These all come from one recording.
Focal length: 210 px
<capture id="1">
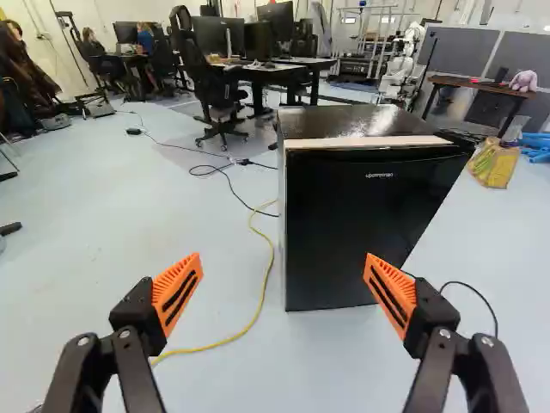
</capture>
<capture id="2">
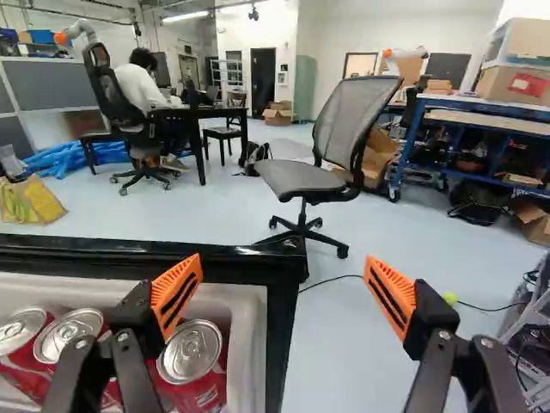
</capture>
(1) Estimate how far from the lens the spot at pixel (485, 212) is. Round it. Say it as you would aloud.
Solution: One hundred eighty-seven centimetres
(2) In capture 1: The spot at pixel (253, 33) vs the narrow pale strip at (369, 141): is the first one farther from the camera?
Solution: Yes
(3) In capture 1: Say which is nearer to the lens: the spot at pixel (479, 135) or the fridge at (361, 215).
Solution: The fridge at (361, 215)
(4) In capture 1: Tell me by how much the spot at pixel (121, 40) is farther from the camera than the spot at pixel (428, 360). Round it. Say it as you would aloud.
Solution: Three hundred forty-eight centimetres
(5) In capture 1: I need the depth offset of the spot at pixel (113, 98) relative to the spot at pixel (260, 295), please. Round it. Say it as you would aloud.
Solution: Three hundred sixty-two centimetres
